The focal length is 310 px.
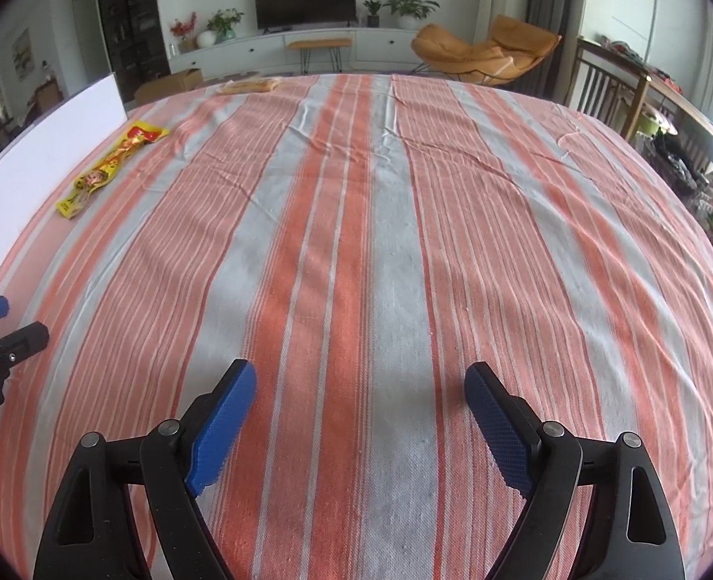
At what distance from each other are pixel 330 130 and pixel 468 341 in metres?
0.22

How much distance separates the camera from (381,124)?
0.833 ft

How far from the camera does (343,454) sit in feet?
0.33

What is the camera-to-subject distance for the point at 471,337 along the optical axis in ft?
0.42

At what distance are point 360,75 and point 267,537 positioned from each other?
503mm

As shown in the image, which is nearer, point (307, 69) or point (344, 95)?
point (344, 95)

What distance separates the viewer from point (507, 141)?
246 mm

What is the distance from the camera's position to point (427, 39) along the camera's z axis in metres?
1.30

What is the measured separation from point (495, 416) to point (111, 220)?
0.923 ft

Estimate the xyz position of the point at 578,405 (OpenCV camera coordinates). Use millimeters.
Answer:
(99, 52, 103)

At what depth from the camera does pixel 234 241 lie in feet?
0.54

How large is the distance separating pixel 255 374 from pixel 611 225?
0.26m

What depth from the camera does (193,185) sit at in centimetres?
20.4

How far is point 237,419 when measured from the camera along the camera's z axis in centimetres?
9.4

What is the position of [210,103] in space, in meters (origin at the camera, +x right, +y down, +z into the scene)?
(-0.200, -0.254, 0.328)

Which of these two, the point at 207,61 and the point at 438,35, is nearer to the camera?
the point at 438,35

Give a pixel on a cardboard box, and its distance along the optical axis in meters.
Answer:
(171, 83), 1.827 meters

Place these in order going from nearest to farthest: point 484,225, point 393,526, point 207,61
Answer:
point 393,526 < point 484,225 < point 207,61
